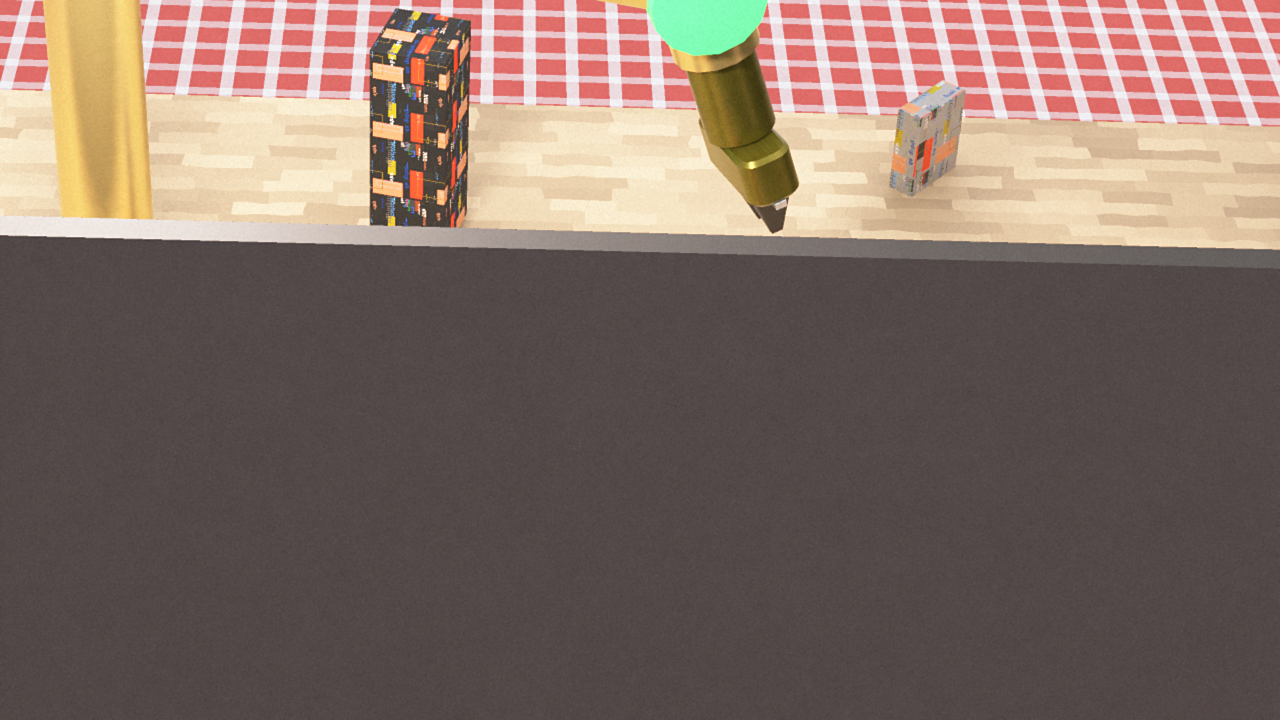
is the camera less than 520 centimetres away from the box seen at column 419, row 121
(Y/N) Y
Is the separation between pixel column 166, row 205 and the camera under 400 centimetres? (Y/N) Y
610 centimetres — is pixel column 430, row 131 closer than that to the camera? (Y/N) Y
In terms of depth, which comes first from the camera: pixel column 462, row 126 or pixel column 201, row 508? pixel column 201, row 508
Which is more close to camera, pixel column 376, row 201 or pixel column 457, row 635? pixel column 457, row 635
